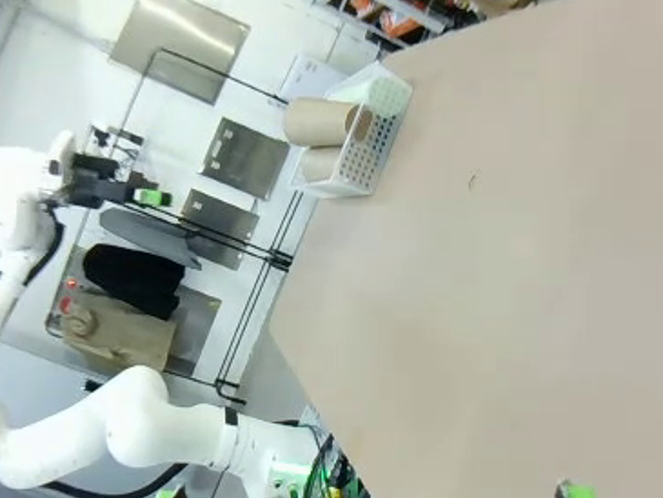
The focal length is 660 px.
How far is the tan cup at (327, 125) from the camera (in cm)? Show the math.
True size ≈ 7.3 cm
Opposite edges: (327, 100), (327, 146)
Size in pixels = 146 - 100 = 46 px
Depth = focal length * true size / size in pixels = 660 * 7.3 / 46 = 104.7 cm
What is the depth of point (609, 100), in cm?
54.3
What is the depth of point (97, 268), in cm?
409.0
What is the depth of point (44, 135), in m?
3.89
